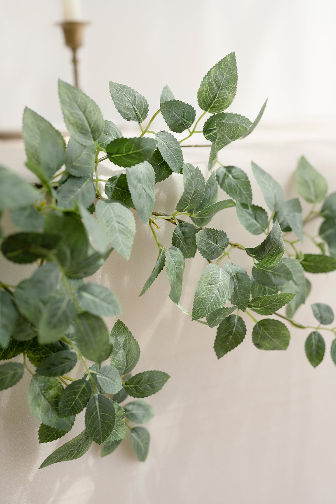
Sanity check: how long is the green leaf at (80, 114) really? 2.4 inches.
What depth does the camera see the green leaf at (80, 114) at? 18.6 inches.
